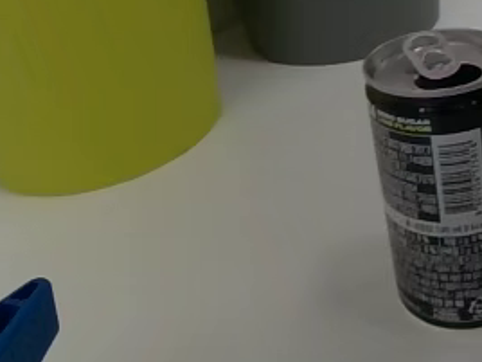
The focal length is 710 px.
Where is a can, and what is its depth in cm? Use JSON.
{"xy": [446, 146], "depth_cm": 22.9}
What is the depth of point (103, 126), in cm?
40.0
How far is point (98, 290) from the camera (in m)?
0.330
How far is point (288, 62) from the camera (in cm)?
53.0
